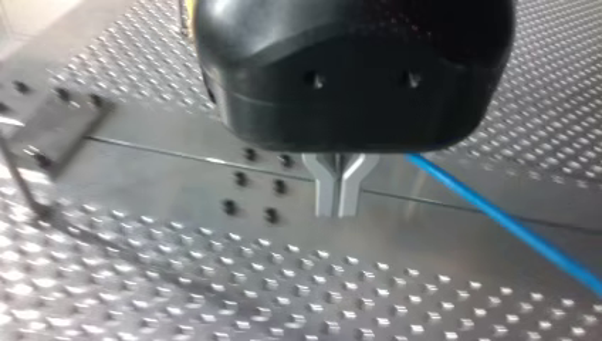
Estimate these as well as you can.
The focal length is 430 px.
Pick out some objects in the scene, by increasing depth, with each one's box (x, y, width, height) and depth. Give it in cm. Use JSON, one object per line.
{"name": "black bolt", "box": [264, 207, 14, 17], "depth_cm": 30.5}
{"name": "black bolt", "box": [223, 199, 14, 17], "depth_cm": 30.5}
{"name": "black bolt", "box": [31, 152, 22, 17], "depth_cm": 31.8}
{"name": "black bolt", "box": [274, 179, 13, 16], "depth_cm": 32.4}
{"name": "black bolt", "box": [234, 172, 14, 16], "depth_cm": 32.8}
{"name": "metal bracket", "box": [7, 88, 107, 90], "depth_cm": 33.5}
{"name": "black bolt", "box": [278, 155, 16, 13], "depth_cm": 34.8}
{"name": "black bolt", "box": [244, 148, 13, 14], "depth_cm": 35.0}
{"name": "black bolt", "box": [55, 88, 15, 14], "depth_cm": 37.3}
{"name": "black bolt", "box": [89, 94, 15, 14], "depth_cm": 37.4}
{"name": "black bolt", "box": [13, 81, 18, 13], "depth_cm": 38.0}

